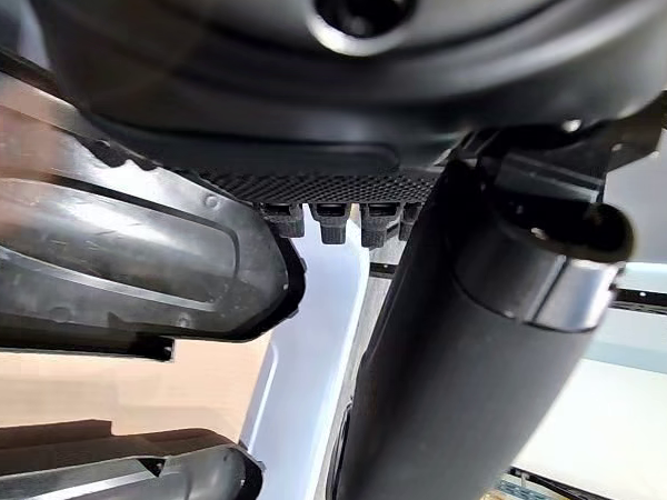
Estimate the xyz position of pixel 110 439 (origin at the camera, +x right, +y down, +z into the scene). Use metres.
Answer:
(-0.160, 0.137, 0.249)

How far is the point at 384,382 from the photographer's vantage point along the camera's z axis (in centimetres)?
7.7

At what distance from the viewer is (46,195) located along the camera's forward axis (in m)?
0.205

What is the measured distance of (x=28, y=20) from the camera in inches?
6.04

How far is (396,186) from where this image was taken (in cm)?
8.9

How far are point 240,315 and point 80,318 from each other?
13.8 cm

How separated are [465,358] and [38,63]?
22.5 centimetres

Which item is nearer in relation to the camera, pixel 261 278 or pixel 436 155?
pixel 436 155

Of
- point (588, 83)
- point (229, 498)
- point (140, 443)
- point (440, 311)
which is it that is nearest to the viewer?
point (588, 83)

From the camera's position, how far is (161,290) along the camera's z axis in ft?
0.908

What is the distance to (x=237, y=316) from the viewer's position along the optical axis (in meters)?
0.343

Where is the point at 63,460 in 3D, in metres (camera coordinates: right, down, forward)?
(-0.166, 0.131, 0.213)

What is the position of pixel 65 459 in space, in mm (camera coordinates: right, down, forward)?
(-166, 130, 214)

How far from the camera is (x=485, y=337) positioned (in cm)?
5.8

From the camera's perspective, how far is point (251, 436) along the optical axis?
39.3 centimetres

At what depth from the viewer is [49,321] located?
0.215m

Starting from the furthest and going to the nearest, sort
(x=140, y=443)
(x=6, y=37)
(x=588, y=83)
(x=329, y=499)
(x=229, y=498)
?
1. (x=229, y=498)
2. (x=140, y=443)
3. (x=6, y=37)
4. (x=329, y=499)
5. (x=588, y=83)

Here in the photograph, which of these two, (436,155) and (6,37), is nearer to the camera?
(436,155)

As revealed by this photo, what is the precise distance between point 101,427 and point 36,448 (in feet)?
0.129

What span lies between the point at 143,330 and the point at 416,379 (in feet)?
0.844

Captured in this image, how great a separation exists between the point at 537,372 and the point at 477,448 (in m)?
0.025

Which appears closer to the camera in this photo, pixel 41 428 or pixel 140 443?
pixel 41 428
